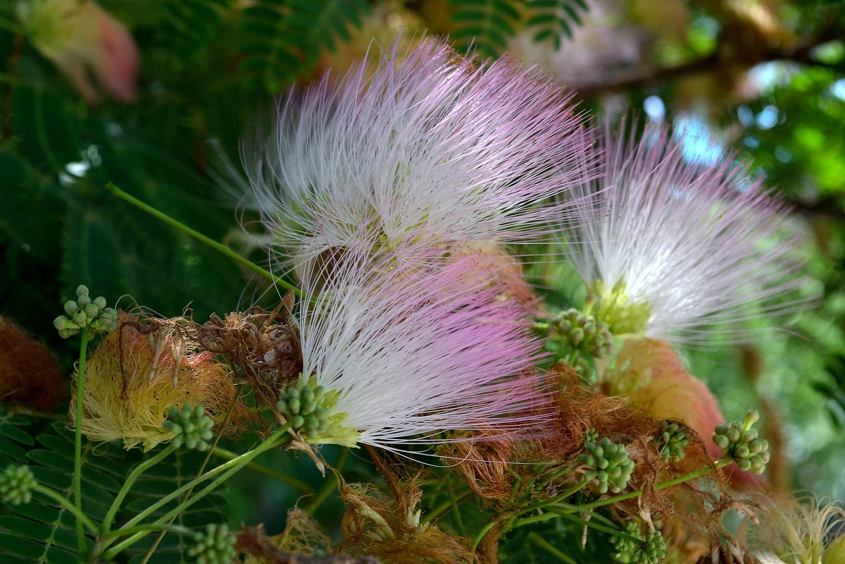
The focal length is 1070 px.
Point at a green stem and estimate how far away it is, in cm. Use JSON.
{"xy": [79, 440], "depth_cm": 14.6}
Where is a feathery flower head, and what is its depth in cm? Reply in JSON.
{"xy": [419, 155], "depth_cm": 17.1}
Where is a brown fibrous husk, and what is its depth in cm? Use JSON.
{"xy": [153, 384], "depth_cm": 15.5}
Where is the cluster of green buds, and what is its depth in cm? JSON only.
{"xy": [315, 412], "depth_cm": 15.2}
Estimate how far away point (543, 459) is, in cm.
16.0
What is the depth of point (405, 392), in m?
0.16
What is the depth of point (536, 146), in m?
0.17
